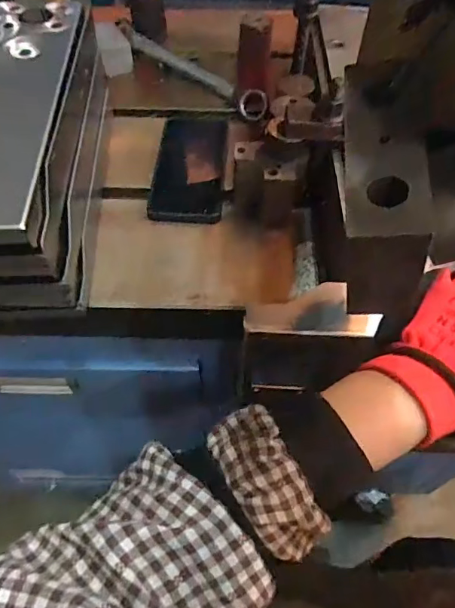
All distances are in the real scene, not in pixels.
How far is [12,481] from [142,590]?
80.5 cm

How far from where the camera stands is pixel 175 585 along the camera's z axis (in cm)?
21.5

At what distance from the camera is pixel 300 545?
0.253m

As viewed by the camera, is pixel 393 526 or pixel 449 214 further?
pixel 393 526

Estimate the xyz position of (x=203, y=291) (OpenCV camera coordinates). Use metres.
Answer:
(-0.022, -0.012, 0.432)

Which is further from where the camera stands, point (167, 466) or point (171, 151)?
point (171, 151)

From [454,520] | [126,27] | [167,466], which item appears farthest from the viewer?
[454,520]

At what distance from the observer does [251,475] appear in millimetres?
235

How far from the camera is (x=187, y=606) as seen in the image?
0.716 ft

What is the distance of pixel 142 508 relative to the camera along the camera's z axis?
232mm

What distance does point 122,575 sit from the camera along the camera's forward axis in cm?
20.7

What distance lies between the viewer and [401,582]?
0.514m

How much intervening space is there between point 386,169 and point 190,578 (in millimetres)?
197

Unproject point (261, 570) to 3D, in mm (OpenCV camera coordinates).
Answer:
(17, 130, 227)

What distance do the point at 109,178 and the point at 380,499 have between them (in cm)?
88.1

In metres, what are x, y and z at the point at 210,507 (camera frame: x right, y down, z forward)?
(-0.008, 0.099, 0.227)

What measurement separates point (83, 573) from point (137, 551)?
0.088ft

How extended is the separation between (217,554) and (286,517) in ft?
0.125

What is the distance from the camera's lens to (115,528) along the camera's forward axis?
21.7 centimetres

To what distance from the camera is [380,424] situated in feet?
0.846

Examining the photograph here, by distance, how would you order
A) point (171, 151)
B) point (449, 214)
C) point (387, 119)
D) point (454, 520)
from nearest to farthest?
point (387, 119) → point (449, 214) → point (171, 151) → point (454, 520)

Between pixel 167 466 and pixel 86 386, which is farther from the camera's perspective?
pixel 86 386

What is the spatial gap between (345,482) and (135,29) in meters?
0.980
